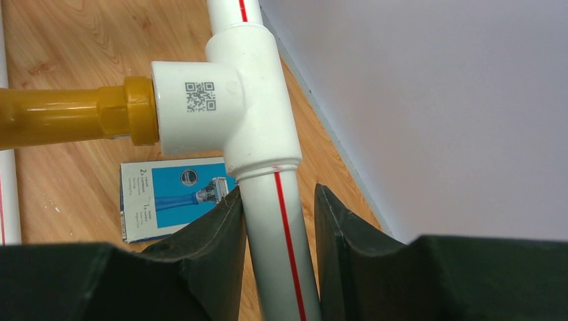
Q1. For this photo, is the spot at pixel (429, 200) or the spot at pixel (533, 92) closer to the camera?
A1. The spot at pixel (533, 92).

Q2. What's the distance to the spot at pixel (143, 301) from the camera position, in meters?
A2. 0.044 m.

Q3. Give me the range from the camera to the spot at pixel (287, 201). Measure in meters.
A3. 0.120 m.

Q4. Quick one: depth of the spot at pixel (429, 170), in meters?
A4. 0.543 m.

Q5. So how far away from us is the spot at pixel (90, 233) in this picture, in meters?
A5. 0.402 m.

